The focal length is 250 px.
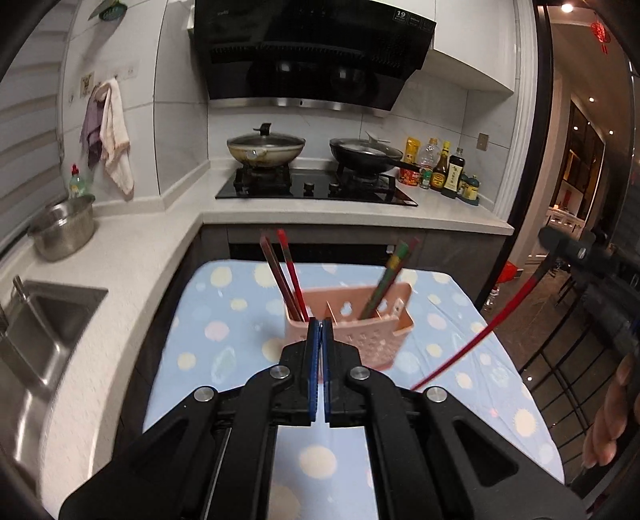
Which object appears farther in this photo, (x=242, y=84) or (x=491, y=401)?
(x=242, y=84)

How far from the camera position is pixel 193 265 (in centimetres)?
64.9

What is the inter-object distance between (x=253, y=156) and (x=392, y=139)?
2.607 ft

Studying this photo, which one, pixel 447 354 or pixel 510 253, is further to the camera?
pixel 510 253

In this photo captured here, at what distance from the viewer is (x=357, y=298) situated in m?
0.341

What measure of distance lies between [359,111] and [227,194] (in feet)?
2.503

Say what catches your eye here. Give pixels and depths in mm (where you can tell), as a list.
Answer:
- blue dotted tablecloth [224,323]: 417 mm
- steel pot [64,228]
- sink [36,328]
- pink perforated utensil holder [372,320]: 281 mm

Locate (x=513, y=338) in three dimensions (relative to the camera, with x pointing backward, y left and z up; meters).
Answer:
(-1.338, -1.431, -0.587)

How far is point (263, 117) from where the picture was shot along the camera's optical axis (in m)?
1.045

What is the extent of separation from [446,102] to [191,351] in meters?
1.602

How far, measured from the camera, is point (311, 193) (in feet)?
2.850

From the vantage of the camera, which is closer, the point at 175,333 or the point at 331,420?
the point at 331,420

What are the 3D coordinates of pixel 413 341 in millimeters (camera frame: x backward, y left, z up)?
(-430, -179, -158)

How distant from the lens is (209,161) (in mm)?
1101

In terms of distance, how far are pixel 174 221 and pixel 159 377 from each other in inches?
18.20

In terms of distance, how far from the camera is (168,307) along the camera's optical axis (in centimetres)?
44.6

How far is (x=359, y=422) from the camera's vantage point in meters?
0.065

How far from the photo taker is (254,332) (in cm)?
41.3
